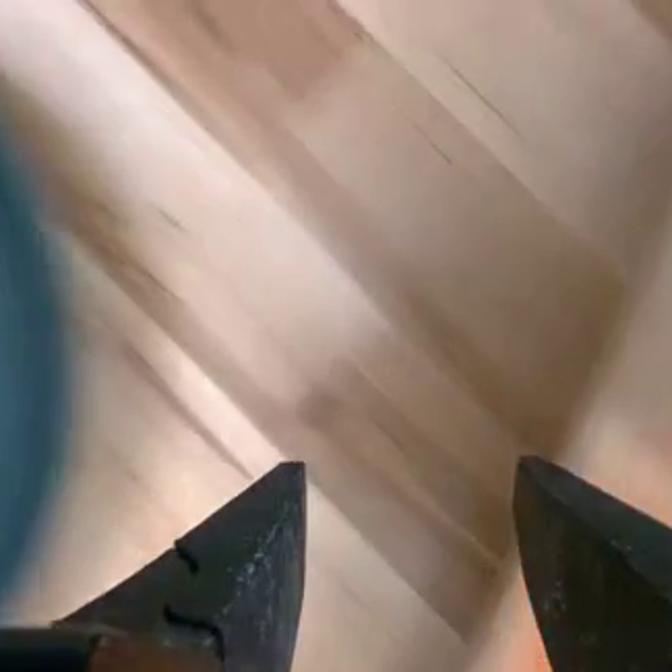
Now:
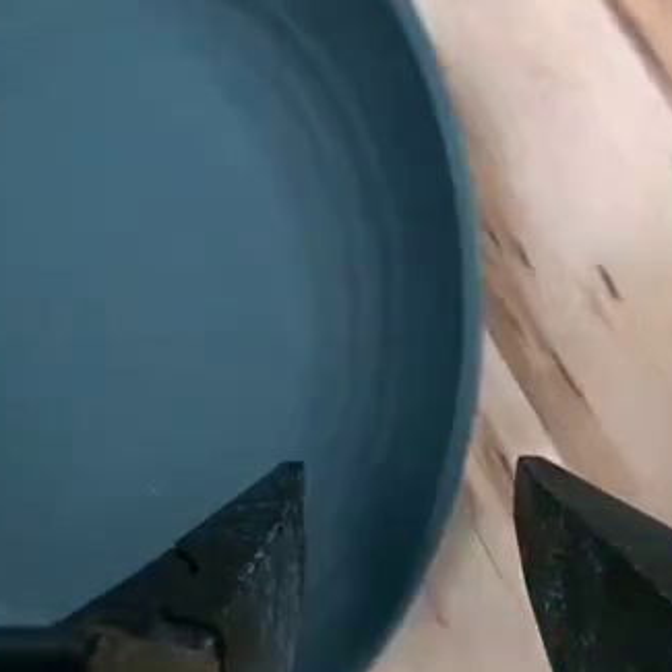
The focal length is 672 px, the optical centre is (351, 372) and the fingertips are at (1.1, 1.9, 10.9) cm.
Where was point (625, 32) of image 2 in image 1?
[115, 38]
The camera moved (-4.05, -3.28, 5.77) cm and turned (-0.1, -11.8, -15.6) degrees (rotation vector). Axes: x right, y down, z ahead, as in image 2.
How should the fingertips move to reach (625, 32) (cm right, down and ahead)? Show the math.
Match in image 1: (115, 38)
Lens distortion: small
With the camera's turn undone = (115, 38) rotated by (0.1, 11.8, 15.6) degrees = (354, 17)
Shift in x = 354 − 625 = -271 px
Pixels from centre = 354 − 351 = 3 px
Depth = (focal length × move right − pixels from centre × move ahead) ÷ shift = (672 × (-4.05) − 3 × 5.77) ÷ (-271) = (-2721.6 − 17.31) ÷ (-271) = -2738.91 ÷ (-271) = 10.1 cm
Right of the camera = (x − centre x) × depth ÷ focal length = (625 − 351) × 10.1 ÷ 672 = 4.1 cm
Down from the camera = (y − centre y) × depth ÷ focal length = (32 − 372) × 10.1 ÷ 672 = -5.1 cm
From the fingertips = (right, down, depth) − fingertips = (4.1, -5.1, 10.1) − (1.1, 1.9, 10.9) = (3.0, -7.0, -0.8) cm
Would closing now pinch that exact spot? no
